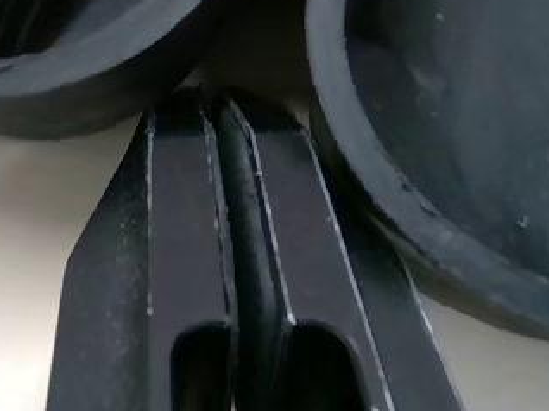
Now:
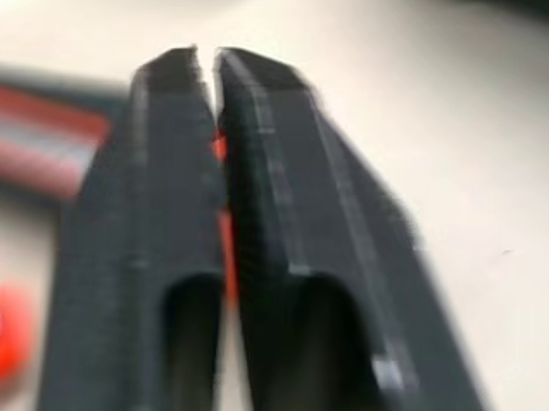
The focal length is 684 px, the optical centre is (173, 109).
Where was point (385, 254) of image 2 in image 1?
on the gripper
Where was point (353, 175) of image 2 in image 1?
on the gripper
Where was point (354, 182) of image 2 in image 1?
on the gripper
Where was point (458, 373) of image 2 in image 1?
on the gripper
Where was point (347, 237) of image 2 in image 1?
on the gripper
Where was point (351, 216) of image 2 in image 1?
on the gripper
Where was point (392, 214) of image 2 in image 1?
on the gripper
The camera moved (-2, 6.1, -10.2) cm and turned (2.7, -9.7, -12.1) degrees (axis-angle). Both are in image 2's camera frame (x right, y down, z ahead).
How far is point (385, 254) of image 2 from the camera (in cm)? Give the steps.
Same point in image 1: it moves with the camera, so can't triangulate
Depth by eye: about 6.1 cm
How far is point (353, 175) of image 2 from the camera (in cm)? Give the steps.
Same point in image 1: it moves with the camera, so can't triangulate
Depth by eye: about 6.7 cm
